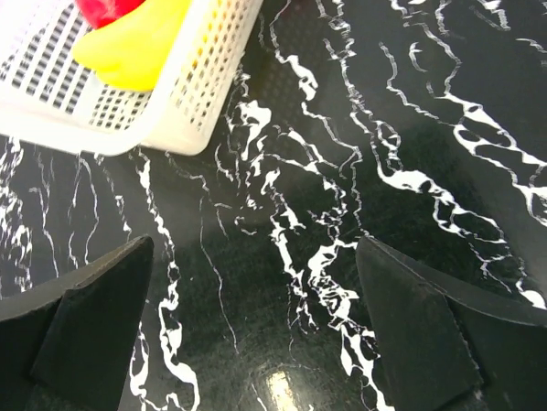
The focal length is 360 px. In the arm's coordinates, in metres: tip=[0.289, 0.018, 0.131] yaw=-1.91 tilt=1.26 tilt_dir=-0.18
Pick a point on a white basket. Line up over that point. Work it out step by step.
White basket: pixel (27, 92)
Where the gripper would land: (332, 280)
Error right in the image: about -0.287 m
Error up in the image: about 0.202 m
Image right, in the arm's axes = (cos(yaw), sin(yaw)) = (cos(-1.91), sin(-1.91)) = (-0.333, -0.943)
Image up, in the arm's axes = (-sin(yaw), cos(yaw)) = (0.943, -0.333)
Move = error right * image right + error up * image up = -0.287 * (-0.333, -0.943) + 0.202 * (0.943, -0.333) = (0.286, 0.203) m
Goal = tip + move = (0.289, 0.018) + (0.286, 0.203) = (0.575, 0.221) m
Distance to move = sqrt(0.286^2 + 0.203^2) = 0.351 m
Lined up before moving (within 0.02 m)? 0.351 >= 0.02, so no
